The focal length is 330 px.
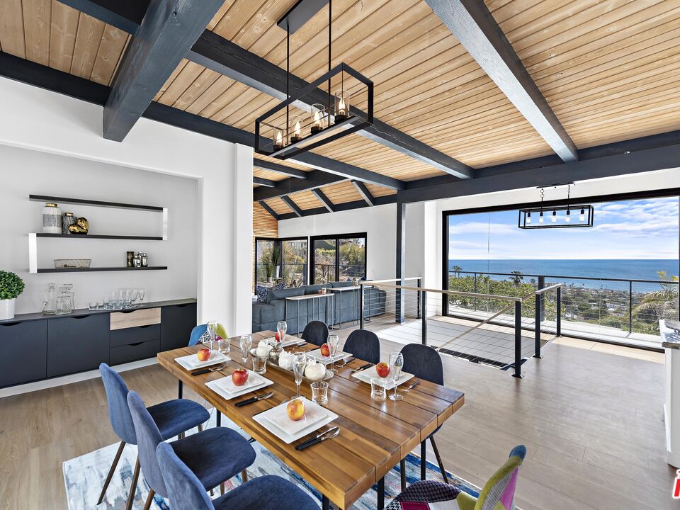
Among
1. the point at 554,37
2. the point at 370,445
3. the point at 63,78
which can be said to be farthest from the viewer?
the point at 63,78

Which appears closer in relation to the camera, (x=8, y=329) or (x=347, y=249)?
(x=8, y=329)

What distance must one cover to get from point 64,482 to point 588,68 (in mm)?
4531

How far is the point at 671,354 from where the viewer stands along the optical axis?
2.19 meters

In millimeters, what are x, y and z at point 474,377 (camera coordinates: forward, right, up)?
(3744, 1561, -1416)

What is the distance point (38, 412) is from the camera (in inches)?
114

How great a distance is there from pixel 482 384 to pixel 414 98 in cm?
304

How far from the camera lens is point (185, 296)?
4.53m

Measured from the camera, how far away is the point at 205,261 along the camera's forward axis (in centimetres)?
369

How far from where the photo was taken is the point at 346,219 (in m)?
8.62

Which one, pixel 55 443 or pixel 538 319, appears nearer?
pixel 55 443

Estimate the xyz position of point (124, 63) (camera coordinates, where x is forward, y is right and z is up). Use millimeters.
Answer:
(2444, -1585, 1411)

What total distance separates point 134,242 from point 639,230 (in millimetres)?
7784

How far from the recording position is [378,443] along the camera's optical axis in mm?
1261

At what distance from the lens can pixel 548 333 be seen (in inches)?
222

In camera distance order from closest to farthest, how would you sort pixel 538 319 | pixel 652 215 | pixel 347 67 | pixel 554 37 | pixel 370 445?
pixel 370 445 → pixel 347 67 → pixel 554 37 → pixel 538 319 → pixel 652 215

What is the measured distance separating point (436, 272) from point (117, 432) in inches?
264

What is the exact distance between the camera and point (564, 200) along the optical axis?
5729 millimetres

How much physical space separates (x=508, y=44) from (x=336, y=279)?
7.27 metres

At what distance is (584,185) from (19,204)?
7.75 meters

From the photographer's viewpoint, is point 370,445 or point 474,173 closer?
point 370,445

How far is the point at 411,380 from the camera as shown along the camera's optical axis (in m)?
1.86

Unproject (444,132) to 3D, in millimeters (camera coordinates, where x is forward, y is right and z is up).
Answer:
(3836, 1243, 1449)
